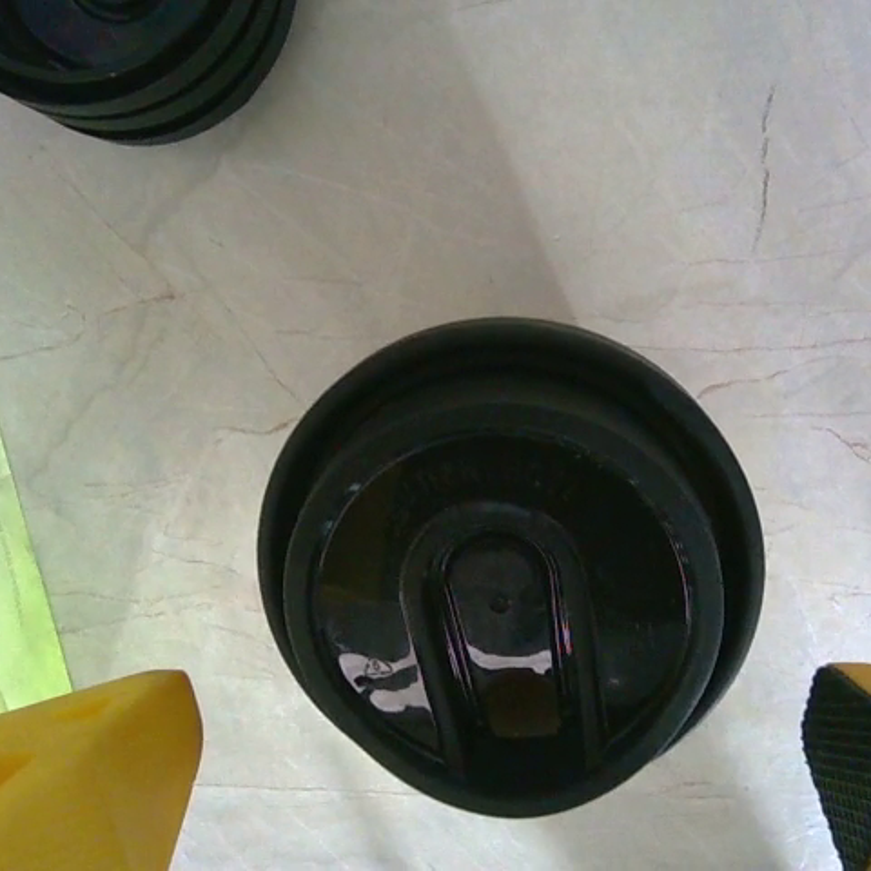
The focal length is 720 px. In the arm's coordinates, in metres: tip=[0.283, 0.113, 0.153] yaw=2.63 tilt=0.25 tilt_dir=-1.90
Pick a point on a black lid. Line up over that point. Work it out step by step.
Black lid: pixel (510, 543)
Where the gripper would land: (510, 607)
Offset right in the image ≈ 0.000 m
Offset up in the image ≈ 0.012 m
Image right, in the arm's axes = (cos(yaw), sin(yaw)) = (cos(2.63), sin(2.63)) = (-0.872, 0.490)
Image up, in the arm's axes = (-sin(yaw), cos(yaw)) = (-0.490, -0.872)
Move = offset right × image right + offset up × image up = 0.000 × (-0.872, 0.490) + 0.012 × (-0.490, -0.872) = (-0.006, -0.010) m
Target = tip + move = (0.283, 0.113) + (-0.006, -0.010) = (0.277, 0.103) m
Length of the move = √((-0.006)² + (-0.010)²) = 0.012 m
Already lined up (within 0.02 m)? 0.012 < 0.02, so yes
